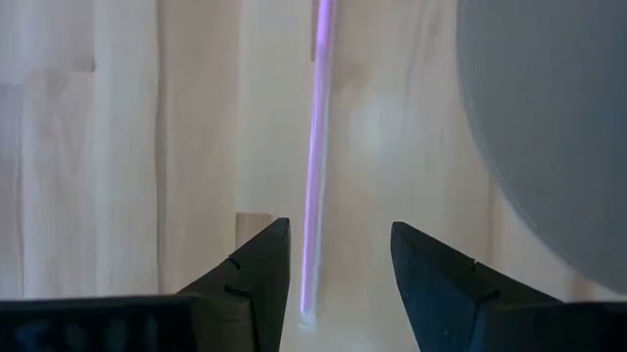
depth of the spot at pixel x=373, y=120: 20.0 cm
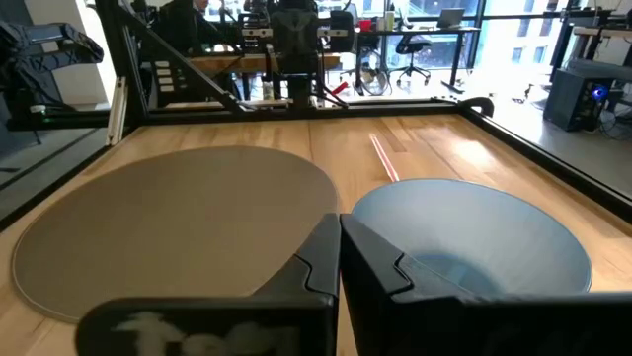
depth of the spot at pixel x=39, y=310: 27.1 cm
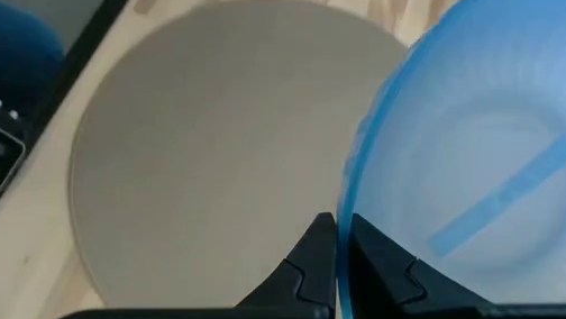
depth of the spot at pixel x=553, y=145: 13.9 cm
